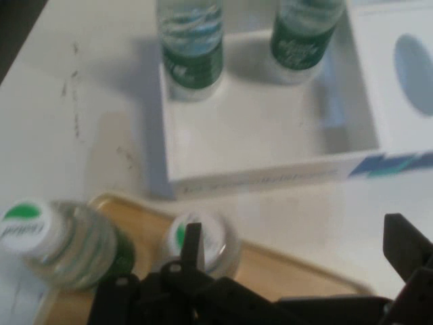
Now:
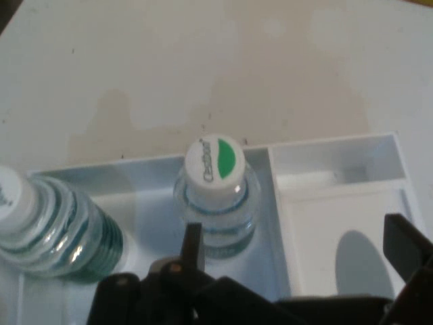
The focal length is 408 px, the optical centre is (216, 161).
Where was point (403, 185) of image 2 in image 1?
out of view
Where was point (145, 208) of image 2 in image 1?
[228, 48]
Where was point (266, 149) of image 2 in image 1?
out of view
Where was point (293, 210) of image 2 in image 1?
[360, 23]
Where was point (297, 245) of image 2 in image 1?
[364, 46]
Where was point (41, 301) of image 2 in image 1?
[155, 114]
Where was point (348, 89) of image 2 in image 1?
out of view
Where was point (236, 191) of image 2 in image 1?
out of view
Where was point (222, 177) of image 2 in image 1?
out of view
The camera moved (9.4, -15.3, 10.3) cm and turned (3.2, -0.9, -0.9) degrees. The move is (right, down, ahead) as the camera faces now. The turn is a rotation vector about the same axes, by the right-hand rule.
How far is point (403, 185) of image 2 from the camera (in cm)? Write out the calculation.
Match in image 1: out of view, so can't triangulate
Depth by eye ≈ 32.9 cm
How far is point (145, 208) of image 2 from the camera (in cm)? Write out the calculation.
Match in image 1: (228, 48)
Lens distortion: small
Without the rotation = (228, 48) rotated by (-3.2, 0.9, 0.9) degrees = (236, 72)
Shift in y = 72 - 208 = -136 px
Pixels from centre = 72 - 161 = -89 px
Depth = (focal length * move down - pixels from centre * move ahead) / shift = (408 * (-15.3) - (-89) * 10.3) / (-136) = (-6242.4 - (-916.7)) / (-136) = -5325.7 / (-136) = 39.2 cm
